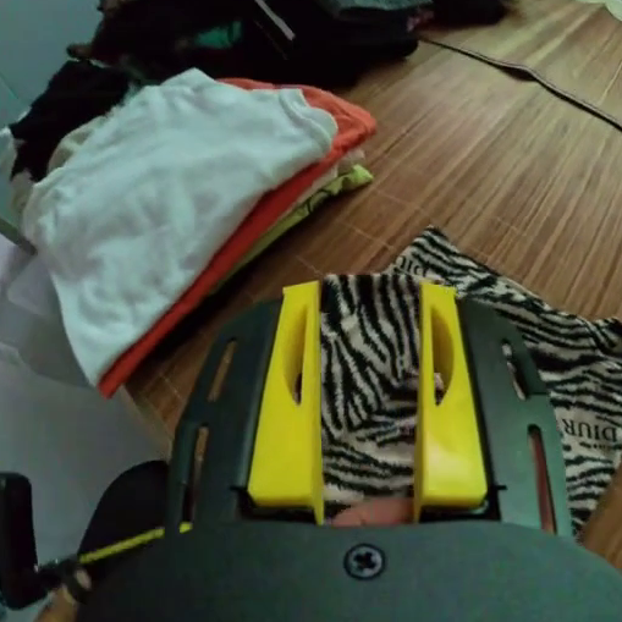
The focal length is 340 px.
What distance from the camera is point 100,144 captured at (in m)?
0.443

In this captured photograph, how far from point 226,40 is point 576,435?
84.8 centimetres

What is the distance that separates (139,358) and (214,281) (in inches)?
5.05

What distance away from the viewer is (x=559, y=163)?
0.384m

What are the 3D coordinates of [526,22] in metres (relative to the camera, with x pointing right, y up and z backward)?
(0.483, 0.708, -0.526)

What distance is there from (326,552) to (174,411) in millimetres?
386

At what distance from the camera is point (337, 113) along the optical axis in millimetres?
405

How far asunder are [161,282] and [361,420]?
26.5 centimetres

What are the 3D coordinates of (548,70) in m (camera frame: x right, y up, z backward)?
(0.440, 0.478, -0.451)

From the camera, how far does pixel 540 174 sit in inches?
15.16

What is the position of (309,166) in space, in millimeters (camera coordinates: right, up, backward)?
(-5, 166, -375)

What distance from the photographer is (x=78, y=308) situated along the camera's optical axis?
39.6cm

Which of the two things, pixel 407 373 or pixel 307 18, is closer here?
pixel 407 373

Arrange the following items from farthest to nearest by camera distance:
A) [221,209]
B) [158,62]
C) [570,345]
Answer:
[158,62], [221,209], [570,345]

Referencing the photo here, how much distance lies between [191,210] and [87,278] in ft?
0.582

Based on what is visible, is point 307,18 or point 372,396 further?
point 307,18

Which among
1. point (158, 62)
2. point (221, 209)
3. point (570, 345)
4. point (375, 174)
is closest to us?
point (570, 345)

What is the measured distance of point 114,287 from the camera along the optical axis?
38.8 cm

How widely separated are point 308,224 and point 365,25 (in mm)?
399

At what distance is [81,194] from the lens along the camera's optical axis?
0.423 meters

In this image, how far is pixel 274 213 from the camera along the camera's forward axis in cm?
38.3

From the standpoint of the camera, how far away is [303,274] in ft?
1.359

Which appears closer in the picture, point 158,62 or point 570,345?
point 570,345
